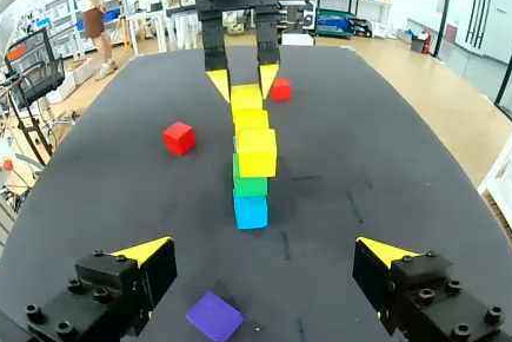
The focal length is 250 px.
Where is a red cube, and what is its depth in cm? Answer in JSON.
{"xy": [178, 136], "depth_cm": 30.5}
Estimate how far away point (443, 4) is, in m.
2.99
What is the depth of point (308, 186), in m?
0.28
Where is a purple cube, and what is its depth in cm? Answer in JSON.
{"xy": [212, 315], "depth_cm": 14.8}
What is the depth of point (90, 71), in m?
2.49
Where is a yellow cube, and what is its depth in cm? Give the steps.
Pixel: (257, 144)
Edge pixels: (257, 129), (257, 177)
Span in pixels = 177 - 129 = 48 px
Actual span ≈ 4.1 cm
Distance from the camera = focal length · actual span / span in pixels = 250 · 4.1 / 48 = 21.4 cm
